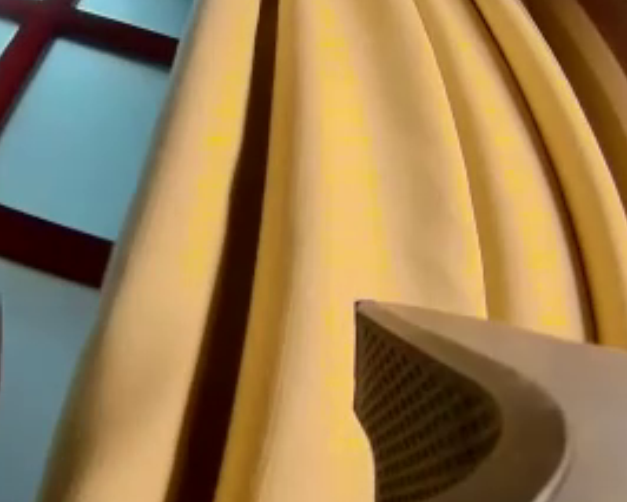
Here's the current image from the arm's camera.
Q: In terms of depth, which comes first from the camera: the spot at pixel x=109, y=123 or the spot at pixel x=451, y=295?
A: The spot at pixel x=451, y=295.
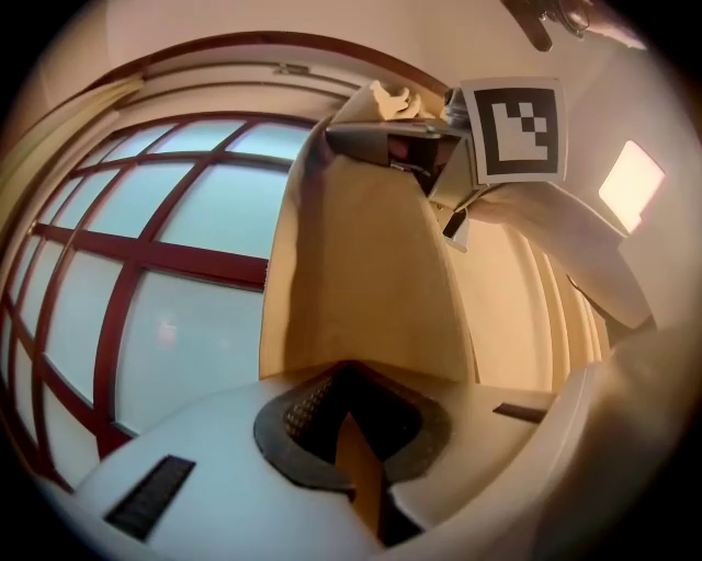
Q: In terms of depth, which comes first from the camera: the spot at pixel x=296, y=339 or the spot at pixel x=217, y=368?
A: The spot at pixel x=296, y=339.
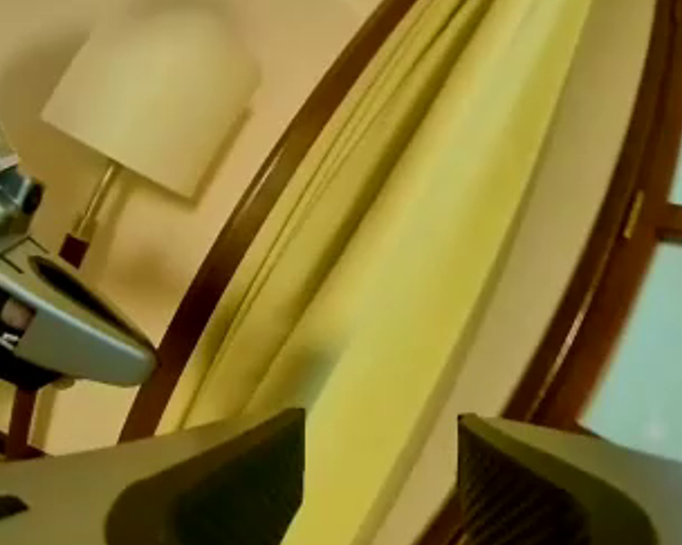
Q: In terms of depth, which comes first from the camera: the spot at pixel x=68, y=191 or the spot at pixel x=624, y=124?
A: The spot at pixel x=624, y=124.
